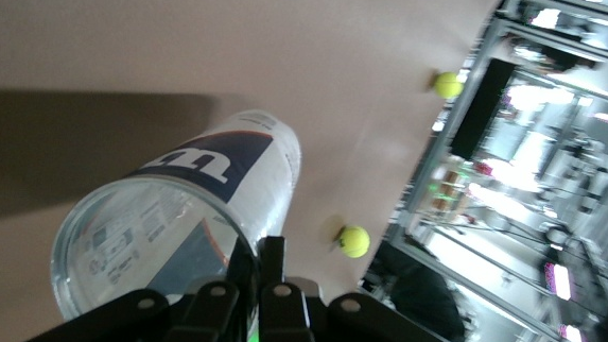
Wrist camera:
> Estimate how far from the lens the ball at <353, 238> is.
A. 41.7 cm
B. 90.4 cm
B.
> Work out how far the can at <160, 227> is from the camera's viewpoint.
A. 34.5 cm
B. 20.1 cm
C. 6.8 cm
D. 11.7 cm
B.
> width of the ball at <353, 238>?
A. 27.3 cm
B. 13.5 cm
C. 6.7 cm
C.
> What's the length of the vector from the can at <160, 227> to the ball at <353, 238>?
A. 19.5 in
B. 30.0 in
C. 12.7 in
B.
